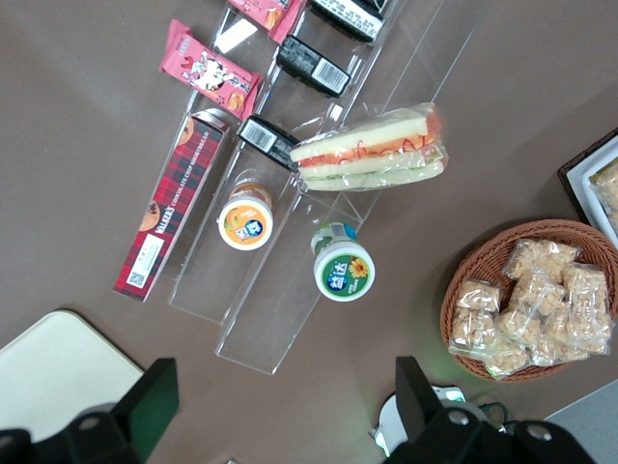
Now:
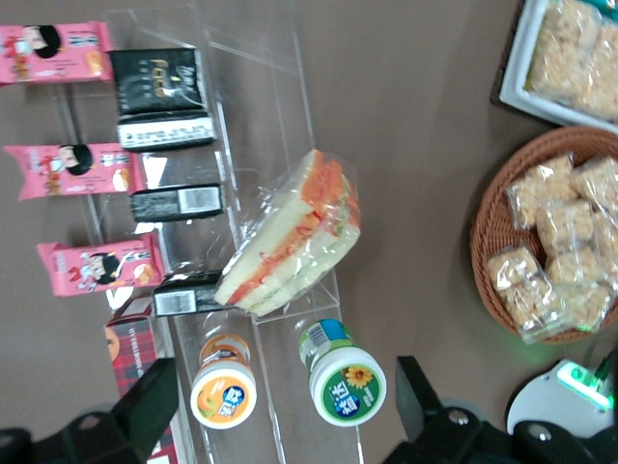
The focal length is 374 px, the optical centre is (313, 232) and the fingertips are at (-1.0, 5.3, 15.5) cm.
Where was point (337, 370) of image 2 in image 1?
[349, 254]
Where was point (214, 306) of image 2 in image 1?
[282, 160]
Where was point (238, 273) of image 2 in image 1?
[329, 144]
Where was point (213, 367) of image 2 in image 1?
[254, 199]
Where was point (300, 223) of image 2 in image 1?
[410, 138]
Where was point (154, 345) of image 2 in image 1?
[213, 157]
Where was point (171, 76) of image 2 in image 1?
out of view
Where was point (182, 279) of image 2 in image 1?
[271, 124]
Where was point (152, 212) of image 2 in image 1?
[292, 58]
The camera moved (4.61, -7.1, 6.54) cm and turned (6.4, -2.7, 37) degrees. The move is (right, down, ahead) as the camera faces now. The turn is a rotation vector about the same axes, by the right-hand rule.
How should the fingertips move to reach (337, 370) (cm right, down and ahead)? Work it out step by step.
Match in image 1: (349, 254)
Lens distortion: small
With the camera's turn undone = (349, 254) rotated by (-6.4, 2.7, -37) degrees = (385, 262)
Parallax in y = 262 - 370 = -108 px
Pixels from centre = 262 - 232 = 30 px
Depth = (focal length · move down - pixels from centre · move ahead) / parallax = (374 · (-7.1) - 30 · 6.54) / (-108) = (-2655.4 - 196.2) / (-108) = -2851.6 / (-108) = 26.4 cm
Right of the camera = (x - centre x) · depth / focal length = (337 - 313) · 26.4 / 374 = 1.7 cm
Down from the camera = (y - centre y) · depth / focal length = (370 - 232) · 26.4 / 374 = 9.7 cm
Offset = (right, down, depth) - fingertips = (1.7, 9.7, 26.4) - (-1.0, 5.3, 15.5) = (2.7, 4.4, 10.9) cm
Between the fingers? no
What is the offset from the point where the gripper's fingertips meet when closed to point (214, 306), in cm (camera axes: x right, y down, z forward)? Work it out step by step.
Match in image 1: (282, 160)
Lens distortion: small
With the camera's turn undone = (282, 160) rotated by (-6.4, 2.7, -37) degrees = (275, 227)
Parallax in y = 227 - 306 = -79 px
Pixels from centre = 227 - 232 = -5 px
Depth = (focal length · move down - pixels from centre · move ahead) / parallax = (374 · (-7.1) - (-5) · 6.54) / (-79) = (-2655.4 - (-32.7)) / (-79) = -2622.7 / (-79) = 33.2 cm
Right of the camera = (x - centre x) · depth / focal length = (214 - 313) · 33.2 / 374 = -8.8 cm
Down from the camera = (y - centre y) · depth / focal length = (306 - 232) · 33.2 / 374 = 6.6 cm
Offset = (right, down, depth) - fingertips = (-8.8, 6.6, 33.2) - (-1.0, 5.3, 15.5) = (-7.8, 1.3, 17.7) cm
Between the fingers? no
